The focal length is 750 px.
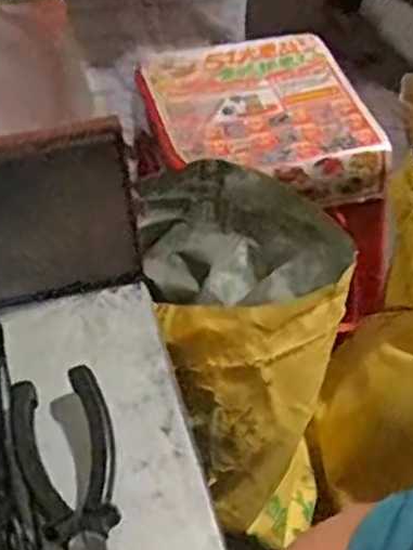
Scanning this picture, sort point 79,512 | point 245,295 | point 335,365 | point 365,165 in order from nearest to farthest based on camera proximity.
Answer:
point 79,512
point 245,295
point 335,365
point 365,165

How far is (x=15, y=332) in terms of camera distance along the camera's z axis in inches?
19.42

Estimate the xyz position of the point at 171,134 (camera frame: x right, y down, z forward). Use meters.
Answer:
(-0.042, -0.184, 1.062)

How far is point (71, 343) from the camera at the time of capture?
0.491m

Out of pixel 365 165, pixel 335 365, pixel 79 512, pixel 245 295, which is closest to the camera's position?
pixel 79 512

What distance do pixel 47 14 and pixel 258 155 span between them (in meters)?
0.340

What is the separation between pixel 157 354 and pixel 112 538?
12.7 cm

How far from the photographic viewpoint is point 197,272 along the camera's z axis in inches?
31.96

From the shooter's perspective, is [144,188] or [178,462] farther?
[144,188]

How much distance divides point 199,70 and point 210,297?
48.8 centimetres

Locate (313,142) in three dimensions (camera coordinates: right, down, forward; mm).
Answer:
(148, -178, 1047)

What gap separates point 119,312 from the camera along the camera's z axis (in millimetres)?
513

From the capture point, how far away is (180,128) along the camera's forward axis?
107.2 centimetres

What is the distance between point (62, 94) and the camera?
0.655 meters

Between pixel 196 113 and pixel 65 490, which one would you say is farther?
pixel 196 113

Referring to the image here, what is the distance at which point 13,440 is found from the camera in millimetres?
447

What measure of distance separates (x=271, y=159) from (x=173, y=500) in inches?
26.58

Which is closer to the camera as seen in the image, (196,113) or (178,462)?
(178,462)

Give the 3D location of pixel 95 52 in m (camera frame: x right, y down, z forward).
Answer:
(-0.181, -0.372, 1.384)

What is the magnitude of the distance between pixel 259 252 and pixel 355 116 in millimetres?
395

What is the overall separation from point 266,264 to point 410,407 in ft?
0.692

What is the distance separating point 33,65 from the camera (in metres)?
0.698

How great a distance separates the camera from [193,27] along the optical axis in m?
1.400
